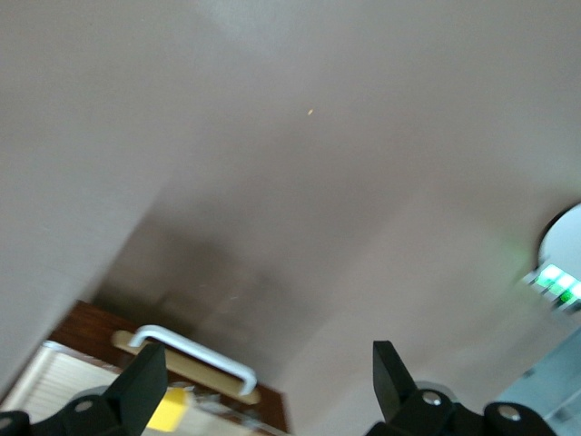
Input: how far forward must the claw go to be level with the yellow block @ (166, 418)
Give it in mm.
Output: around 249 mm
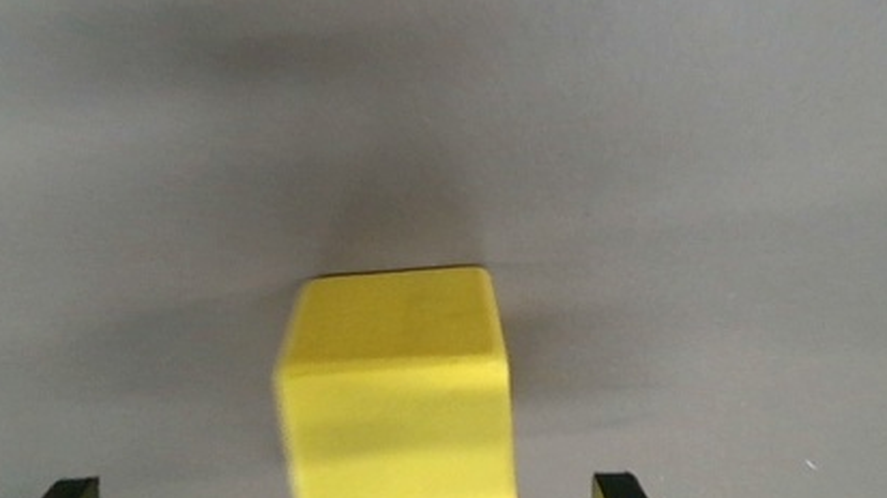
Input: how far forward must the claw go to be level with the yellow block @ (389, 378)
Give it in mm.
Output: around 16 mm
